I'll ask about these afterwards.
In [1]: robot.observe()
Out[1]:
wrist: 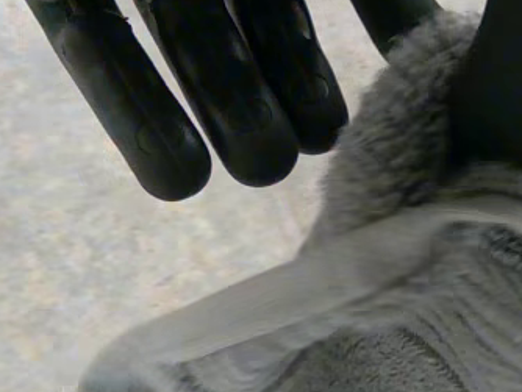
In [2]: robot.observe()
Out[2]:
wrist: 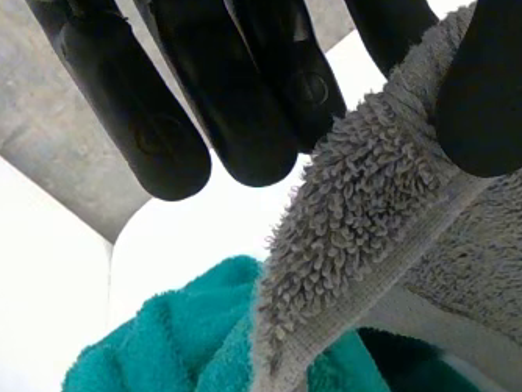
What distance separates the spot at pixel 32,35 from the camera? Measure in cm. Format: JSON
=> {"answer_cm": 57.0}
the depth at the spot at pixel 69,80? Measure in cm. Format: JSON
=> {"answer_cm": 59.4}
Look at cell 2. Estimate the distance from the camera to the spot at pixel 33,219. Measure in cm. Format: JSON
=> {"answer_cm": 57.5}
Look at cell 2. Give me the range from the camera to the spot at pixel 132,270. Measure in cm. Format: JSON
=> {"answer_cm": 58.3}
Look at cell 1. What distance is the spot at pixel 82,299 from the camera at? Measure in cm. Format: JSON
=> {"answer_cm": 68.3}
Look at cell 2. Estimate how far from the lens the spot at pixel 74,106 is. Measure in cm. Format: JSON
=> {"answer_cm": 60.6}
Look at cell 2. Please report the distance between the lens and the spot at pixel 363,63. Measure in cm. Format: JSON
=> {"answer_cm": 53.9}
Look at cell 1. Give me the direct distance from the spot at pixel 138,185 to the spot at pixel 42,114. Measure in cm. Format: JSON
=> {"answer_cm": 11.8}
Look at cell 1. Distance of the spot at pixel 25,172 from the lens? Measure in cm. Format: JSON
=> {"answer_cm": 65.3}
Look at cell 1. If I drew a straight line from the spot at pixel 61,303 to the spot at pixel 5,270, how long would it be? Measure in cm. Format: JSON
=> {"answer_cm": 6.5}
